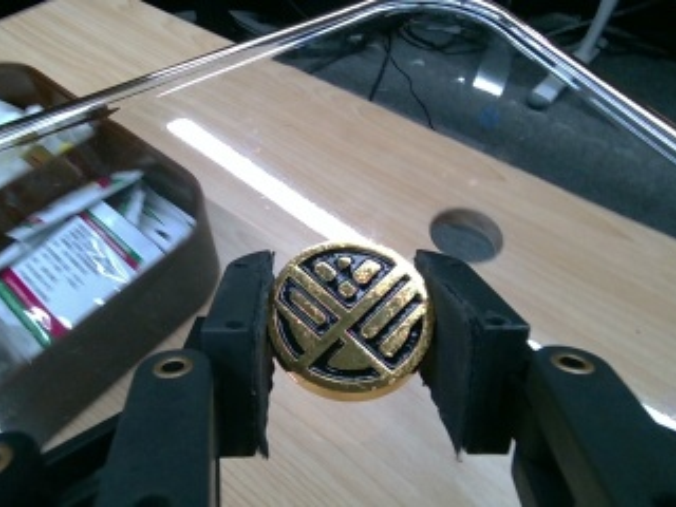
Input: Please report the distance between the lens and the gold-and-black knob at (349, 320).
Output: around 3.1 inches
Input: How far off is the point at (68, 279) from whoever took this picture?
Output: around 8.9 inches
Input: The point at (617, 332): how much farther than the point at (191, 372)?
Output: around 8.8 inches
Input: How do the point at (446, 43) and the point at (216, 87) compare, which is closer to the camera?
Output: the point at (216, 87)
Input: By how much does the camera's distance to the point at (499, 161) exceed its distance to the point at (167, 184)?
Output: around 4.0 inches
